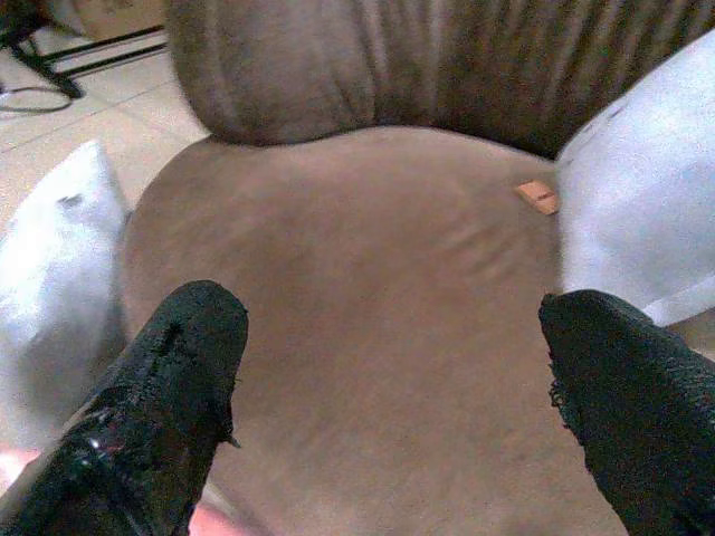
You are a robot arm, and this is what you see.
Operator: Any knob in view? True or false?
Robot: False.
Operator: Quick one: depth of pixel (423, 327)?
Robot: About 34.2 cm.
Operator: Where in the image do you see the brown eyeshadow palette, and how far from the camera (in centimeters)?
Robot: Not in the image.
